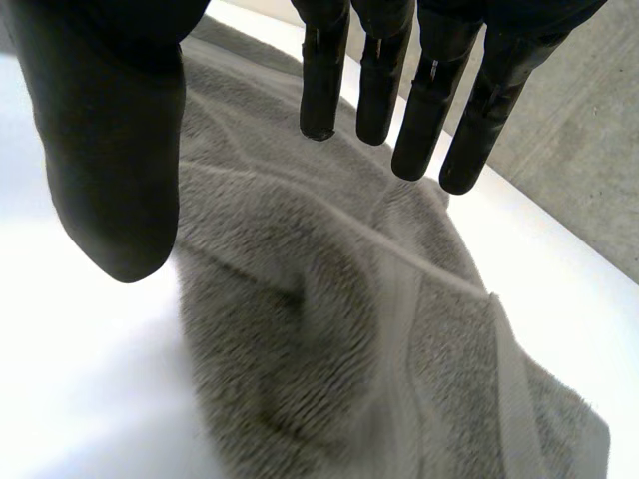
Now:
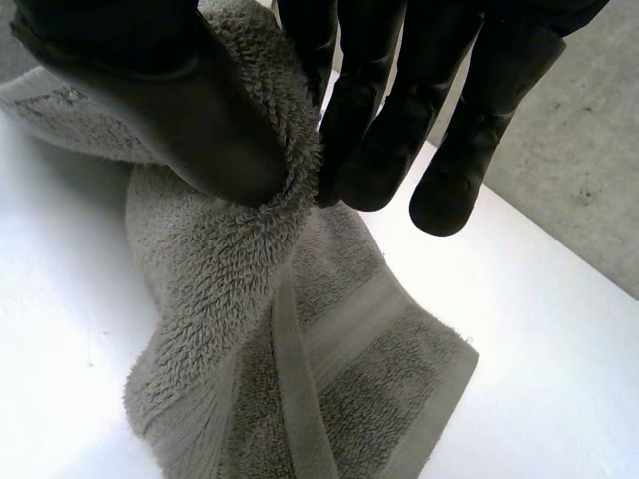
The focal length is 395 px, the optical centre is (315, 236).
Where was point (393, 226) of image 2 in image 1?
[479, 258]
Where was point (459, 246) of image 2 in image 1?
[547, 285]
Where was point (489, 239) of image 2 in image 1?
[571, 276]
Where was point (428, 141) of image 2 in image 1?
[486, 164]
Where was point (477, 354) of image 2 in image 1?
[607, 427]
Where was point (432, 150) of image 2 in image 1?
[492, 174]
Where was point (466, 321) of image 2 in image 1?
[580, 379]
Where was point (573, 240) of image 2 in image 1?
out of view
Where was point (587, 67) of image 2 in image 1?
out of view
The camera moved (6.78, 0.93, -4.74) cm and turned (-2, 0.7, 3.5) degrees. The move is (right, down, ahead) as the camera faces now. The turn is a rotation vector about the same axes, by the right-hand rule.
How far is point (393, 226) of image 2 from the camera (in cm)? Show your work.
Match in image 1: (479, 258)
Lens distortion: small
Without the rotation = (479, 258) rotated by (2, -0.7, -3.5) degrees = (474, 234)
Shift in x = 474 - 393 = 81 px
Pixels from centre = 474 - 315 = 159 px
Depth = (focal length * move right - pixels from centre * move ahead) / shift = (395 * 6.78 - 159 * (-4.74)) / 81 = (2678.1 - (-753.66)) / 81 = 3431.76 / 81 = 42.4 cm
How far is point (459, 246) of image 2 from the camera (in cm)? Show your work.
Match in image 1: (547, 285)
Lens distortion: small
Without the rotation = (547, 285) rotated by (2, -0.7, -3.5) degrees = (542, 257)
Shift in x = 542 - 459 = 83 px
Pixels from centre = 542 - 315 = 227 px
Depth = (focal length * move right - pixels from centre * move ahead) / shift = (395 * 6.78 - 227 * (-4.74)) / 83 = (2678.1 - (-1075.98)) / 83 = 3754.08 / 83 = 45.2 cm
